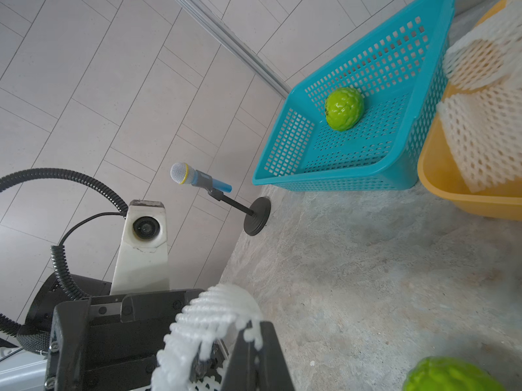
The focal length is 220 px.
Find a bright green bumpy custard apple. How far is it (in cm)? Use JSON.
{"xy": [343, 102], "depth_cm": 42.6}
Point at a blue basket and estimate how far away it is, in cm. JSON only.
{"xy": [313, 158], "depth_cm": 54.5}
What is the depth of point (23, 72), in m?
0.53
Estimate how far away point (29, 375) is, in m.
0.28
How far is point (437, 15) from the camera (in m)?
0.30
